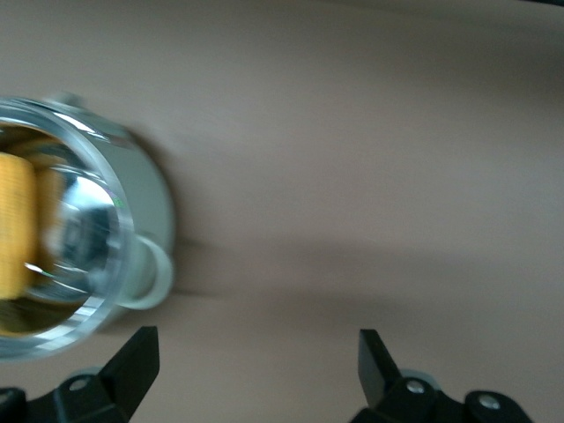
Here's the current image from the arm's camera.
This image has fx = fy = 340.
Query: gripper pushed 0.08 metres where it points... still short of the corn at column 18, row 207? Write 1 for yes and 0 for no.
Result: 1
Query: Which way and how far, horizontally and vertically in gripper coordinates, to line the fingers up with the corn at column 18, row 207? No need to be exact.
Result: 24 centimetres to the left, then 5 centimetres up
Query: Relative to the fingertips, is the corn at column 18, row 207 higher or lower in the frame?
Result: higher
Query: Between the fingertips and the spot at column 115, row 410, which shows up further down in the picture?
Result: the spot at column 115, row 410
